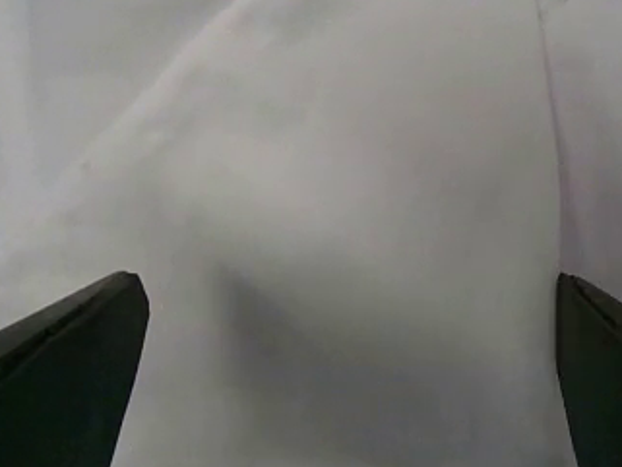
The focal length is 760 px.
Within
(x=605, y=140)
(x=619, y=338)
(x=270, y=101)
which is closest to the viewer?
(x=619, y=338)

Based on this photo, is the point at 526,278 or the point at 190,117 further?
the point at 190,117

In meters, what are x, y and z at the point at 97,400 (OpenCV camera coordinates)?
(-0.035, 0.027, 0.130)

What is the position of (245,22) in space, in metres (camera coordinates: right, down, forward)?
(-0.016, -0.052, 0.187)

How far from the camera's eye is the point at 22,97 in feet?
0.702

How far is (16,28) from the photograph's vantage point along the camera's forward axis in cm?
21.2

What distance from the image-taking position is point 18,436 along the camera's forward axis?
0.334 feet

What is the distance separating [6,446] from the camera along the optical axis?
0.099m

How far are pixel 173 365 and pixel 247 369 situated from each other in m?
0.021

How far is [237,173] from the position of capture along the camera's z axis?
0.631 feet

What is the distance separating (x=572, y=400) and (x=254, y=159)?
96 millimetres

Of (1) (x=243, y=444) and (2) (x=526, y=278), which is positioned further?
(1) (x=243, y=444)

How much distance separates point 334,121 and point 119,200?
0.063 metres

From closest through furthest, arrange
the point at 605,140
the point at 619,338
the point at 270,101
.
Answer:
the point at 619,338, the point at 605,140, the point at 270,101

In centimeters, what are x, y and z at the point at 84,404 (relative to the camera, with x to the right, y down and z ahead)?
(-3.5, 2.7, 12.4)

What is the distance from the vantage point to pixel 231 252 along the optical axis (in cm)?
19.6

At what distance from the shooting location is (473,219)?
0.579 ft

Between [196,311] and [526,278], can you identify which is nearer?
[526,278]

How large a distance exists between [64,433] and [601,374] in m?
0.082

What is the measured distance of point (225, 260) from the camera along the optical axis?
197 mm

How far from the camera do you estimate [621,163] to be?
6.51 inches

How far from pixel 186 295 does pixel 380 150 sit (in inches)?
2.55

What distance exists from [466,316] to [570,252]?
0.029 metres
